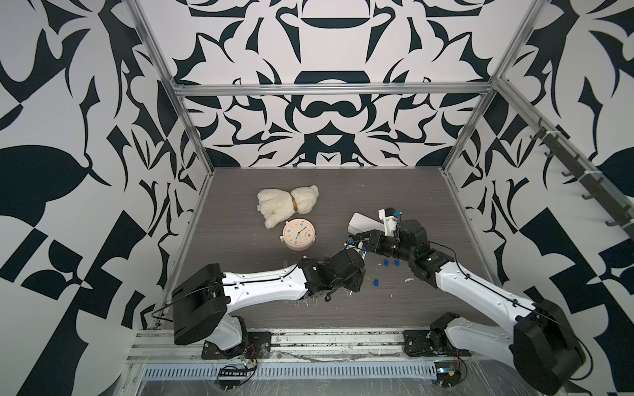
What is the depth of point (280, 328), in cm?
78.8
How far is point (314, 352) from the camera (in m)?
0.747
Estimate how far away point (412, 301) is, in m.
0.839
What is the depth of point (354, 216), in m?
0.991
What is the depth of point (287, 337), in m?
0.774
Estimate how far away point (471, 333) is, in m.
0.581
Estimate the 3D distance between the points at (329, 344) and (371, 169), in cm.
79.9
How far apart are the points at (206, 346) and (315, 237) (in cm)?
48.6
